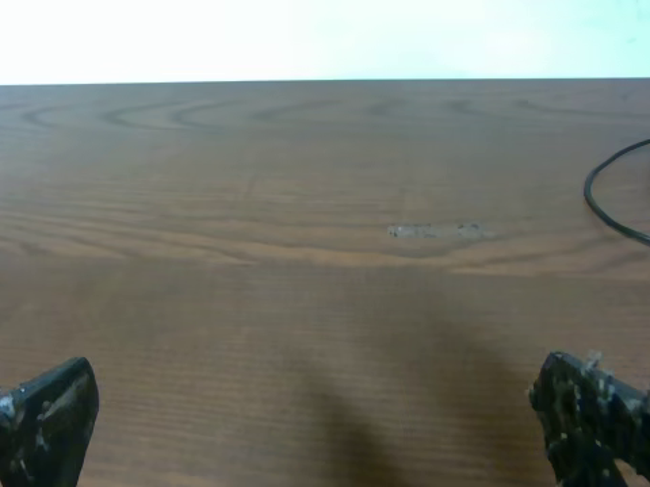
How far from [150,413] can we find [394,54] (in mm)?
493

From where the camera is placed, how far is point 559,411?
8.5 centimetres

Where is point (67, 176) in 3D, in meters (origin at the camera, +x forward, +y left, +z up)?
(0.433, 0.262, 0.068)

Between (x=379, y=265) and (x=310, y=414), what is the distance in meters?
0.12

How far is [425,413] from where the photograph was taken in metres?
0.24

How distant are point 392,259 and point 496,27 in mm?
365

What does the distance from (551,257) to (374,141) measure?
21.0 centimetres

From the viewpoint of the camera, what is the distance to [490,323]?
0.941ft

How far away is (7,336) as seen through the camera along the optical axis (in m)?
0.29

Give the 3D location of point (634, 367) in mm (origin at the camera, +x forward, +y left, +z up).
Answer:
(262, -180, -72)

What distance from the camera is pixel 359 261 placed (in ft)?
1.09

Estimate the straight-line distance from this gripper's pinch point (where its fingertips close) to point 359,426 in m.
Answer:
0.16

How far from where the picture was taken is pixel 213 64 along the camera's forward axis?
1.911 feet

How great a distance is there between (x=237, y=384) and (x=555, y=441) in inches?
8.01

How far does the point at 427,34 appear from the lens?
53.7cm

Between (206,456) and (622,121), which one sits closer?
(206,456)

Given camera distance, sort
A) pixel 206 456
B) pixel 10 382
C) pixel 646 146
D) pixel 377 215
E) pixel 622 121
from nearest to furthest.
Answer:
pixel 206 456 < pixel 10 382 < pixel 377 215 < pixel 646 146 < pixel 622 121

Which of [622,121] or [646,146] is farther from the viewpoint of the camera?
[622,121]

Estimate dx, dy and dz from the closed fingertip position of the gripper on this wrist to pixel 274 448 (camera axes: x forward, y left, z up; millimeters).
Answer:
(137, 23, -74)

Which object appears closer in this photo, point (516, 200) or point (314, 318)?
point (314, 318)

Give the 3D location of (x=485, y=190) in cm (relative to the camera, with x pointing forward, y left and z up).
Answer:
(39.1, -14.0, 4.7)

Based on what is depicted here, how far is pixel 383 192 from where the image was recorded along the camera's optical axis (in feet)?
1.29

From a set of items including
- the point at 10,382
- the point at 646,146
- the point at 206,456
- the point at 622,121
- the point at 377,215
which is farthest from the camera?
the point at 622,121

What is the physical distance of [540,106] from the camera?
501mm

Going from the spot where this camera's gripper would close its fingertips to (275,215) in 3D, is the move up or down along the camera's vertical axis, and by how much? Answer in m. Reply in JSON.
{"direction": "up", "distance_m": 0.058}

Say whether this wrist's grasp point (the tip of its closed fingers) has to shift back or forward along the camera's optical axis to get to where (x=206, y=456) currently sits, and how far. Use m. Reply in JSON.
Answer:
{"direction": "forward", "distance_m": 0.134}

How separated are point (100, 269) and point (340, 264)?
0.609 ft
